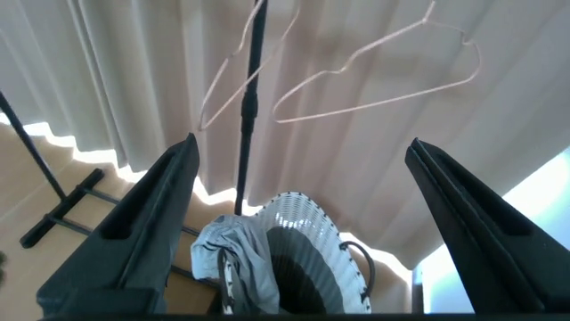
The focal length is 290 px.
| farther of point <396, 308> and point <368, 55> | point <396, 308> |
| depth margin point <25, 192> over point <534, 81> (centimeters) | 35.3 |
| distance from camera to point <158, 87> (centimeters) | 86.2 |
